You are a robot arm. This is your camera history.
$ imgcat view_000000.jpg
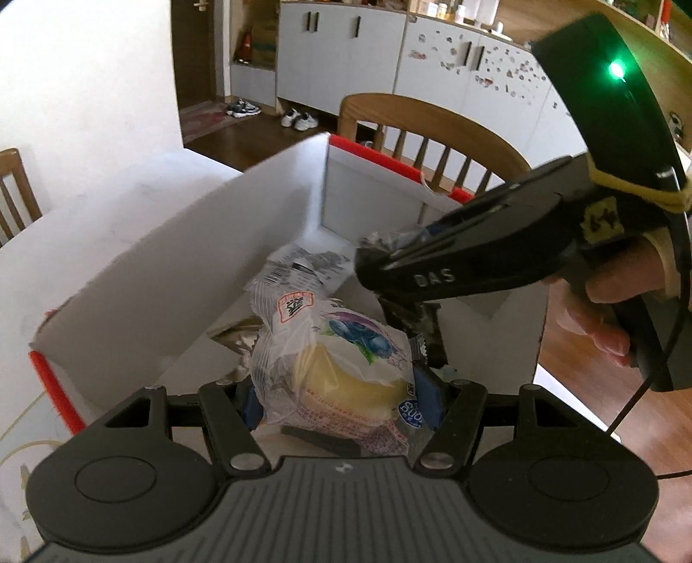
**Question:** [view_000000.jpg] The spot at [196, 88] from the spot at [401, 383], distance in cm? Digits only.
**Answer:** 308.1

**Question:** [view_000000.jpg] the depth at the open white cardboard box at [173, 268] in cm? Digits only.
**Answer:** 19.0

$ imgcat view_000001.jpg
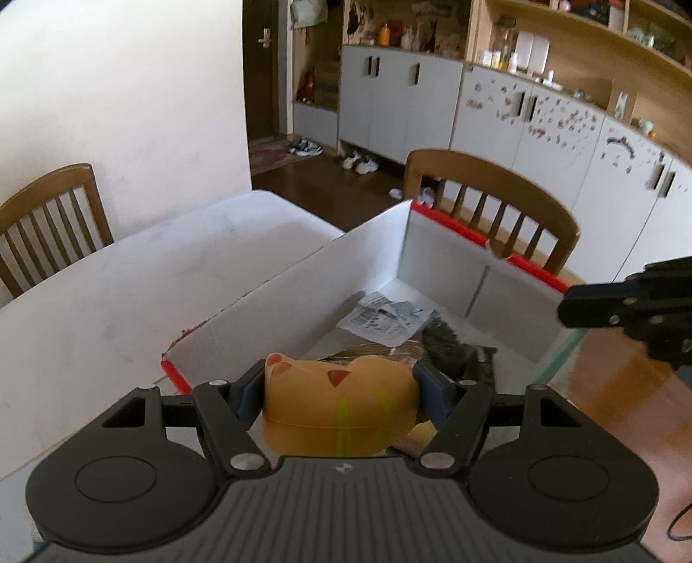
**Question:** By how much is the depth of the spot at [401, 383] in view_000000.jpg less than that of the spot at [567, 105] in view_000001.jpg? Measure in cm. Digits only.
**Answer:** 99.2

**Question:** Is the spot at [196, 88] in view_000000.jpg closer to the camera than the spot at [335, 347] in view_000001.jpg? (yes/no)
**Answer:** No.

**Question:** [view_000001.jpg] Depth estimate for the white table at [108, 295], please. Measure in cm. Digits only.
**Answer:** 35.0

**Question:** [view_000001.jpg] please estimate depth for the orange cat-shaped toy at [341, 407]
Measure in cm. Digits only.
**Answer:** 10.7

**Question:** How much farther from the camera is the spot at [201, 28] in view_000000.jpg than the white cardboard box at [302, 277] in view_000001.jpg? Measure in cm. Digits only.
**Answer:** 161.2

